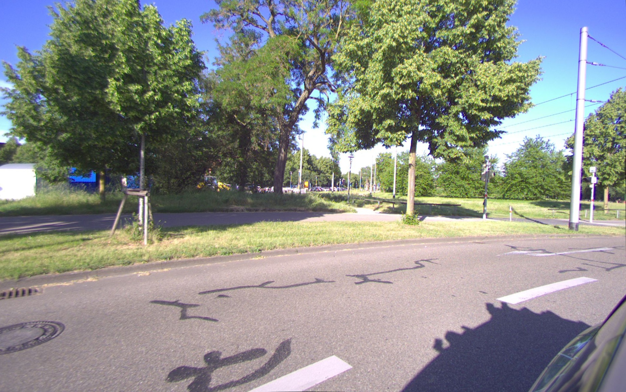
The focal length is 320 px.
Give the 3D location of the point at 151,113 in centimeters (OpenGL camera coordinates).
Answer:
(-357, 172, -734)

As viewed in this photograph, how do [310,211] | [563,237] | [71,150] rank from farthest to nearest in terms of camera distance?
[310,211] → [71,150] → [563,237]

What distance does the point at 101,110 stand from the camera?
7631 mm

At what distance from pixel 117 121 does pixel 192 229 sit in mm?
3581

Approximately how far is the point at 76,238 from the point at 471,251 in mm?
9585

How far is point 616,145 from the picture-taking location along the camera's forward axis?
2602 cm

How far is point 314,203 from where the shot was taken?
62.9 feet

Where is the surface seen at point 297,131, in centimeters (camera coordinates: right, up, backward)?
(-96, 504, -2784)

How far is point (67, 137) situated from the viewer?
1330 cm

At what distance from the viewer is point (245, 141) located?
93.9 ft

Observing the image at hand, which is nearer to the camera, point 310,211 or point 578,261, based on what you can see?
point 578,261

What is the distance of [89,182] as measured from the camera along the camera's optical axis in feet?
79.9

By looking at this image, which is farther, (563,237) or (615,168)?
(615,168)

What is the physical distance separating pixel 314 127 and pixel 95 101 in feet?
47.5

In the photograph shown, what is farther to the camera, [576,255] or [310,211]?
[310,211]

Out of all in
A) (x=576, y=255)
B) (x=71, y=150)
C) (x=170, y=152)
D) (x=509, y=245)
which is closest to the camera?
(x=576, y=255)

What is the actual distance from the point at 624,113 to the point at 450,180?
32.1 meters

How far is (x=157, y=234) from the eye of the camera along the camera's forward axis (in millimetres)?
8111

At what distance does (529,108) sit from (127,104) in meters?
13.7

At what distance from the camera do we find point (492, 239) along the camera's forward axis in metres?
10.9

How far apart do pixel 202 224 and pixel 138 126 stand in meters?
4.30

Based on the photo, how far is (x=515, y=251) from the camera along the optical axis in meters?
8.72

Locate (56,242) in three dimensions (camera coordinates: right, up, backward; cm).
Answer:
(-543, -104, -696)
